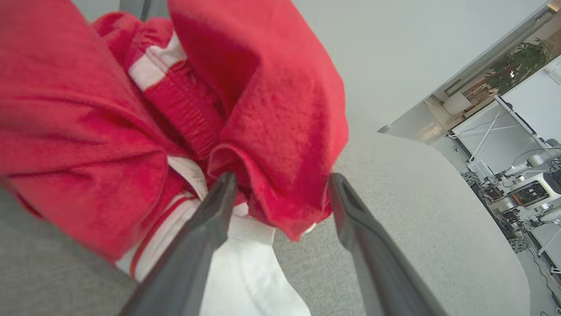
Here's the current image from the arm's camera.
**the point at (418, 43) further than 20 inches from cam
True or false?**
True.

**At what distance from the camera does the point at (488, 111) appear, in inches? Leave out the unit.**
116.0

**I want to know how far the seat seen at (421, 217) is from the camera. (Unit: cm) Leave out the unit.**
36.4

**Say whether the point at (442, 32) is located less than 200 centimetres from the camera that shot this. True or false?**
True.

